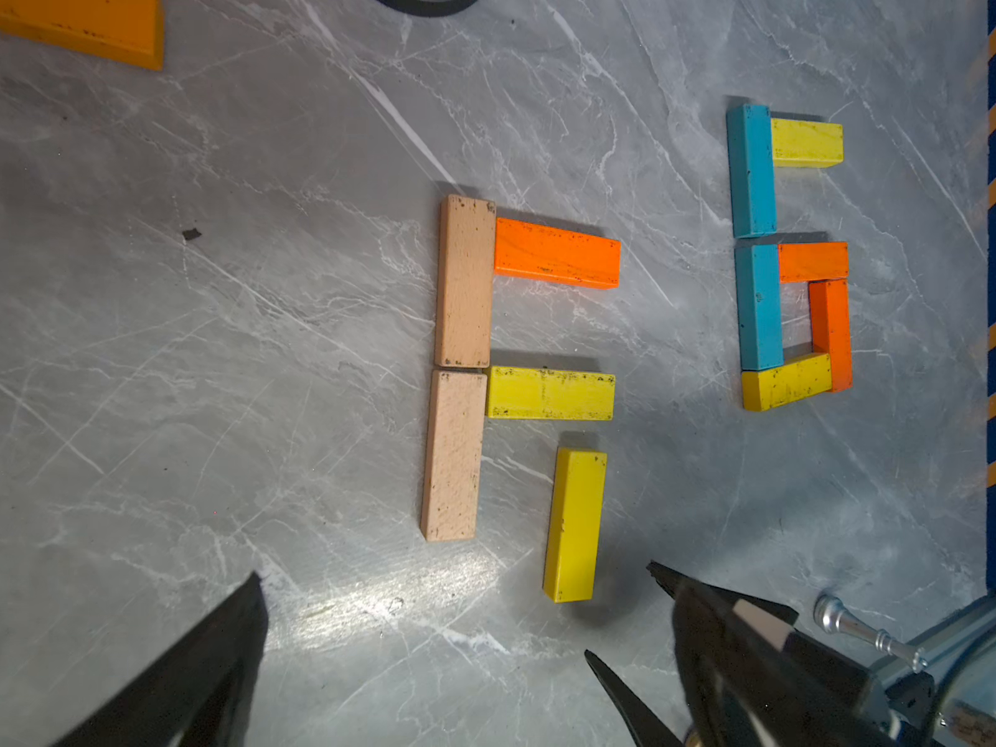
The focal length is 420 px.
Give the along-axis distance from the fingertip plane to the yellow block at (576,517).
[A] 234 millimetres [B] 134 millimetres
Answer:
B
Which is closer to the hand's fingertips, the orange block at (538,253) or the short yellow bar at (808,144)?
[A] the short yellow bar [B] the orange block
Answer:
B
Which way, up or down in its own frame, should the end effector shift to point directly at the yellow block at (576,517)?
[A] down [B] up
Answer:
A
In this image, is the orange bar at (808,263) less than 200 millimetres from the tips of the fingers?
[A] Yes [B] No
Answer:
B
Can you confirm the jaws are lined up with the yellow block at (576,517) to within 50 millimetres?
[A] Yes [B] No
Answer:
B
